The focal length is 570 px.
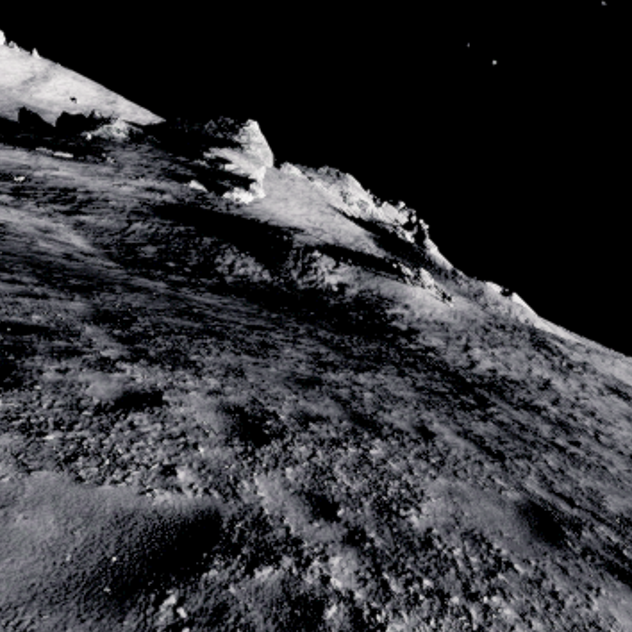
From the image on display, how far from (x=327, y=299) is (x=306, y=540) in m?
27.1

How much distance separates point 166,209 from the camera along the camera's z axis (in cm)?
4342

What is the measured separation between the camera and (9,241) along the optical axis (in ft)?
53.1

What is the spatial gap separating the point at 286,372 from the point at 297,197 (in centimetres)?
6896

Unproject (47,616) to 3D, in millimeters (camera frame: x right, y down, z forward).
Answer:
(-1006, 1143, 2467)

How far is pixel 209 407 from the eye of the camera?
588 centimetres

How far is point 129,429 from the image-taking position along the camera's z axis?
4637mm

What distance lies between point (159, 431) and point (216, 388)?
1872 mm

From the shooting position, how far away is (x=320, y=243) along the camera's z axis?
45477 millimetres

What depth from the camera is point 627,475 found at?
32.9 ft

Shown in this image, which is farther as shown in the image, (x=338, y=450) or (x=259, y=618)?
(x=338, y=450)

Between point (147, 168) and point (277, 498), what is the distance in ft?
191

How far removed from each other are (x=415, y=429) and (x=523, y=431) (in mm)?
4081

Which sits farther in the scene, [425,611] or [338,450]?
[338,450]

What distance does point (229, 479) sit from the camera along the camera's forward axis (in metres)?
4.32

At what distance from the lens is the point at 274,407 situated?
262 inches

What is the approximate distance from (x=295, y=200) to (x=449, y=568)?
7111 centimetres

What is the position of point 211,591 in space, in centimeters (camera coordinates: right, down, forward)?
(-47, 131, 295)

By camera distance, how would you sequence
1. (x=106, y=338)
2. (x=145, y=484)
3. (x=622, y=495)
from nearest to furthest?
(x=145, y=484), (x=106, y=338), (x=622, y=495)

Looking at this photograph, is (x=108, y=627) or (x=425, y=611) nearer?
(x=108, y=627)

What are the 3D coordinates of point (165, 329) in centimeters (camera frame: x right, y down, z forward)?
(-229, 17, 941)

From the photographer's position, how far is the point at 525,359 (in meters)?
30.5

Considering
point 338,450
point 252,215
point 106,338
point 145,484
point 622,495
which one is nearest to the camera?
point 145,484
